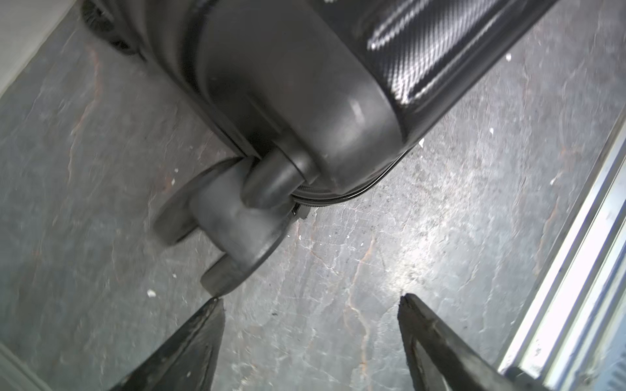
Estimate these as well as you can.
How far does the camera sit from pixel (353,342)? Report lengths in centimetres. 25.7 centimetres
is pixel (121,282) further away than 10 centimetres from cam yes
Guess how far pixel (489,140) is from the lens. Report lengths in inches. 10.9 inches
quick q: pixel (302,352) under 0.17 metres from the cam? no
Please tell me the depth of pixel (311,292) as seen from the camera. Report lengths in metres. 0.264 metres
